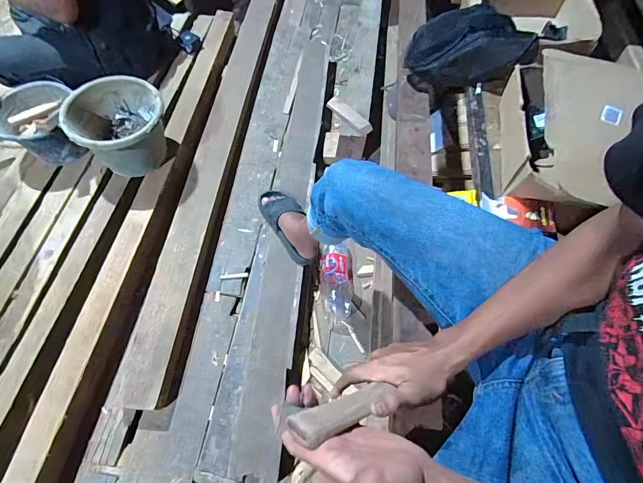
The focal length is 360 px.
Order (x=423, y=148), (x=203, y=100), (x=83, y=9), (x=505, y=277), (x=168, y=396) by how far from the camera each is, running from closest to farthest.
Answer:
(x=505, y=277) < (x=423, y=148) < (x=168, y=396) < (x=83, y=9) < (x=203, y=100)

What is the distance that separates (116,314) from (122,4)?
1.00 m

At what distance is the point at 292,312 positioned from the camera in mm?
1013

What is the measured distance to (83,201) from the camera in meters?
1.11

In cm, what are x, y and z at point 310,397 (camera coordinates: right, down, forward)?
(-1.3, 18.4, 41.8)

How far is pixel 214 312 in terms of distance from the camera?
108.4 cm

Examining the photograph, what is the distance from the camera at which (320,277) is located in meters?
1.11

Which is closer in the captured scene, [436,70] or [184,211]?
[436,70]

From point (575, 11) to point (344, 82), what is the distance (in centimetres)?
87.4

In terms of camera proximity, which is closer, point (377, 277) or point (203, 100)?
point (377, 277)

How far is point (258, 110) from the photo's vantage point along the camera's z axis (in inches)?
57.17

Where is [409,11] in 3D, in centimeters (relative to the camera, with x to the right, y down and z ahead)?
(29.3, -76.6, 119.9)

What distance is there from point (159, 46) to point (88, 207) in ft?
2.19

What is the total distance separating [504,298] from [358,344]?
64.3cm

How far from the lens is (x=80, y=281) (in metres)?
0.99

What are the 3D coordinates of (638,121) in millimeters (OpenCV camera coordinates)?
(288, -109, 331)

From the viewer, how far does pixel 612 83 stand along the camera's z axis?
687 millimetres

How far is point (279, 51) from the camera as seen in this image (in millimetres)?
1664

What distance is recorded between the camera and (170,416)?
0.95m

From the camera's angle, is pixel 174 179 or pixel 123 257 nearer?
pixel 123 257

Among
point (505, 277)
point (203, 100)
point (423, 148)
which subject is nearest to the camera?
point (505, 277)

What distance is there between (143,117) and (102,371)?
30.64 inches

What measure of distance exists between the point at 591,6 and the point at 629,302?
923mm
